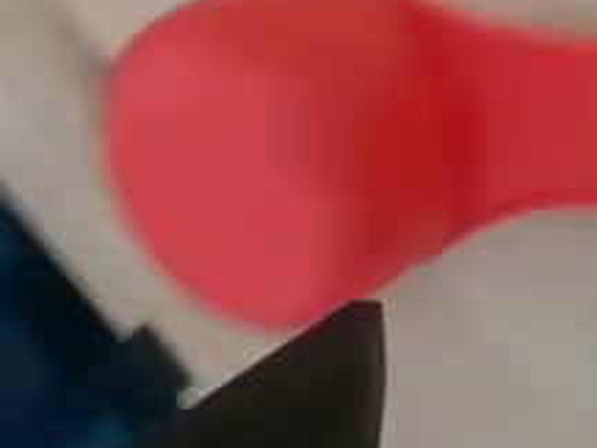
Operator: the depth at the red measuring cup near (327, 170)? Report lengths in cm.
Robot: 16.4
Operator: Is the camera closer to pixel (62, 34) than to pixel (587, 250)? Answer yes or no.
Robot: No
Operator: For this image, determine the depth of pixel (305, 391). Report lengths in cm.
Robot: 8.1
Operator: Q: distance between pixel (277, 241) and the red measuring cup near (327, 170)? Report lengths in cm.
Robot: 1.9
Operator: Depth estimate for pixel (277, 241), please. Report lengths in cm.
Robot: 17.5
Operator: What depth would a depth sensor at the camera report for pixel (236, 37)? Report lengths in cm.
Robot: 16.5
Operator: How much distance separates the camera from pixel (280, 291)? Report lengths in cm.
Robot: 18.3
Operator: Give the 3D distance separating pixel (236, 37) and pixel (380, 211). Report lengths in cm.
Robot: 4.1
